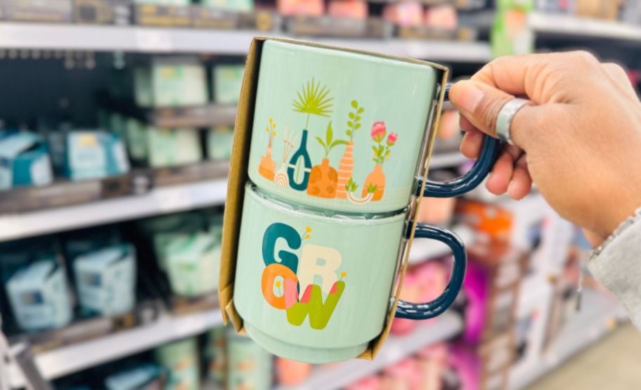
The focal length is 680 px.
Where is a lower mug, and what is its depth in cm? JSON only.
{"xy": [324, 279], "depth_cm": 35.7}
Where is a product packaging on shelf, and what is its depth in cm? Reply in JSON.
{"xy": [238, 195], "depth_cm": 39.0}
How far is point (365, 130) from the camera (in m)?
0.338
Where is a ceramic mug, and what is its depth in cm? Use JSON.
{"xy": [347, 130], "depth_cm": 33.7}
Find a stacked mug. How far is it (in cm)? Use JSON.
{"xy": [337, 197], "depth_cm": 34.7}
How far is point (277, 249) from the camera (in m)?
0.359
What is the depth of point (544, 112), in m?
0.377
